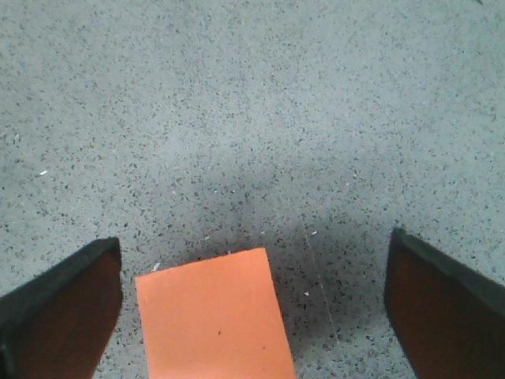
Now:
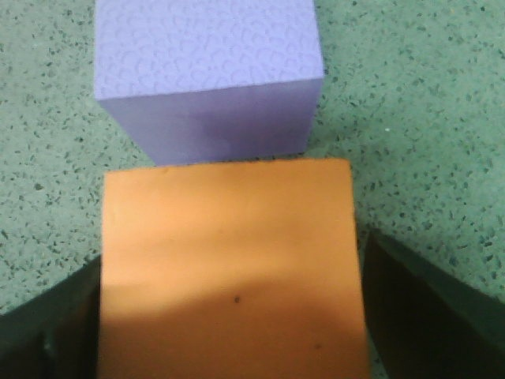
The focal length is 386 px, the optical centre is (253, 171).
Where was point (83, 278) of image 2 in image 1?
on the gripper
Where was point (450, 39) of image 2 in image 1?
[40, 212]
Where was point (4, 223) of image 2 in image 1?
out of view
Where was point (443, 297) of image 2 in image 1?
on the gripper
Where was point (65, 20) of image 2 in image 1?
out of view
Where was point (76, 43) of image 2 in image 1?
out of view
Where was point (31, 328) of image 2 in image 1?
on the gripper
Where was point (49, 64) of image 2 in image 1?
out of view
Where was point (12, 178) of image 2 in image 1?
out of view
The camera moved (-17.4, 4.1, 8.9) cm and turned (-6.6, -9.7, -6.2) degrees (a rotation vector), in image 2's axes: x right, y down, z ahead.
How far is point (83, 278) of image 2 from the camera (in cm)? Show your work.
Same point in image 1: it moves with the camera, so can't triangulate
Depth ≈ 8.6 cm
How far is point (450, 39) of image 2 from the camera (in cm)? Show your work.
Same point in image 1: (40, 212)
Lens distortion: small
With the camera's turn undone = (40, 212) rotated by (6.6, 9.7, 6.2) degrees = (118, 148)
Shift in x = 118 - 450 = -332 px
Pixels from centre = 118 - 253 = -135 px
Depth = (focal length · move right - pixels from centre · move ahead) / shift = (386 · (-17.4) - (-135) · 8.9) / (-332) = (-6716.4 - (-1201.5)) / (-332) = -5514.9 / (-332) = 16.6 cm
